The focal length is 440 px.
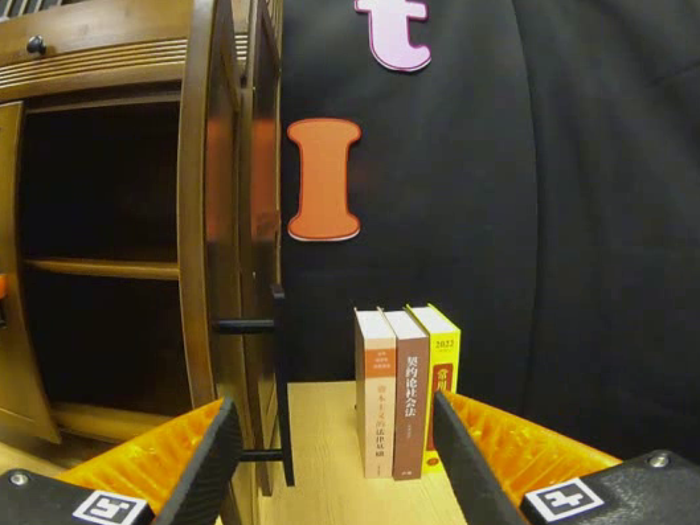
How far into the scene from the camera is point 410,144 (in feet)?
3.27

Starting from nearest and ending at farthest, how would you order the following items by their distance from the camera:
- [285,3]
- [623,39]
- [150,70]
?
[150,70] → [623,39] → [285,3]

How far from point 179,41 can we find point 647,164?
0.92 metres

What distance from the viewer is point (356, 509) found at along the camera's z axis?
0.54 metres

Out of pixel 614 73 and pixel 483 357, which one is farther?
pixel 483 357

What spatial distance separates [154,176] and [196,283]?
705 millimetres

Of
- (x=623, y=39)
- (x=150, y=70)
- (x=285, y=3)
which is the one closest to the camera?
(x=150, y=70)

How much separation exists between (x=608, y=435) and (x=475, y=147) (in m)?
0.91

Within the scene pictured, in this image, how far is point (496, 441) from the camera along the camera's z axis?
4.61 inches

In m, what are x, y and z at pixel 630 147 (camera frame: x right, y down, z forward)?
(0.639, -0.264, 0.770)

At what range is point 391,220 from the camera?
3.366 ft

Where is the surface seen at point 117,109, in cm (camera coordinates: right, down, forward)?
(-30.9, -22.1, 46.3)

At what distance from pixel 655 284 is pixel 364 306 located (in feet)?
2.29

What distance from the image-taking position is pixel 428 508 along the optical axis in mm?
537

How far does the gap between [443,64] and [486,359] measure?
89.5 cm

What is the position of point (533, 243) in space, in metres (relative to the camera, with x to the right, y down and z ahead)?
(0.483, -0.042, 1.039)

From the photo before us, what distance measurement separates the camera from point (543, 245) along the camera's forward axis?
1052 millimetres

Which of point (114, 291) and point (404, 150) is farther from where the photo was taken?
point (404, 150)

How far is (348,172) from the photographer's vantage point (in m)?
1.00

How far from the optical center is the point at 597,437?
2.859 feet

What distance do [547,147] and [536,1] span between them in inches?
19.74

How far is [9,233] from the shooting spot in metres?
0.42

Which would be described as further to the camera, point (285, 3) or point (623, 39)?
point (285, 3)
